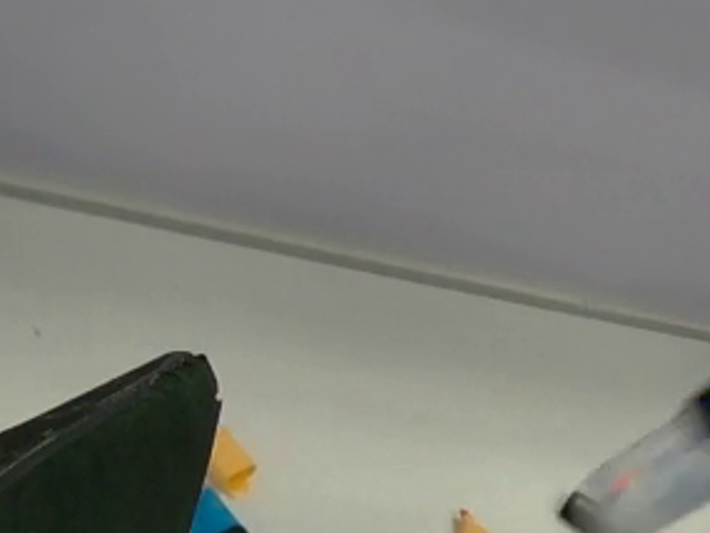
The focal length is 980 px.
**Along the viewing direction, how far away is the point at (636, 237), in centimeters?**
83.5

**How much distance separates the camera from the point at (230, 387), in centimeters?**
65.4

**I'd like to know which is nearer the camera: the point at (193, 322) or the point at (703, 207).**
point at (193, 322)

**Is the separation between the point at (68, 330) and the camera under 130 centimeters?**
yes

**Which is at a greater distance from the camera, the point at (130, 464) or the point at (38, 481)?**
point at (130, 464)

